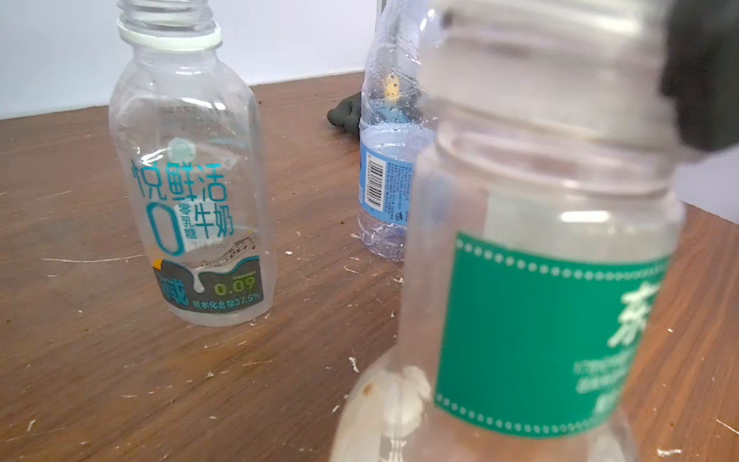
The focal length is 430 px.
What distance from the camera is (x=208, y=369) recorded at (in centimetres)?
25.9

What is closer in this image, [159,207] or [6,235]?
[159,207]

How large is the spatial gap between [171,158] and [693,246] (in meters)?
0.48

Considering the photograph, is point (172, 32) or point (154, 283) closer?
point (172, 32)

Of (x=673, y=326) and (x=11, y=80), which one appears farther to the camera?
(x=11, y=80)

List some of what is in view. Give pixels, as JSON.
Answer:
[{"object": "green-labelled bottle", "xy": [507, 337]}]

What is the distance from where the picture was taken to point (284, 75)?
2.310 ft

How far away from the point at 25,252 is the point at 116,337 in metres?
0.11

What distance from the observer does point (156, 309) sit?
0.30 meters

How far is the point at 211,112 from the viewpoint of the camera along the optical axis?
0.23 metres

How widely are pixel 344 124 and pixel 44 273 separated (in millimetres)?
332

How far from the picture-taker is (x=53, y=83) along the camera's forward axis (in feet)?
1.76

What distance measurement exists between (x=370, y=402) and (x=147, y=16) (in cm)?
20.8

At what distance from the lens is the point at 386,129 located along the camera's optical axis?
1.010 feet

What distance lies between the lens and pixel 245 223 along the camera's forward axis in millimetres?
257

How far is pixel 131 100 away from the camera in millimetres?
234

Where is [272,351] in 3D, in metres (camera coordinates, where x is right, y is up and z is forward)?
(-0.057, -0.070, 0.271)

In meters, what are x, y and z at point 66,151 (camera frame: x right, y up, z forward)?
(-0.264, 0.061, 0.462)
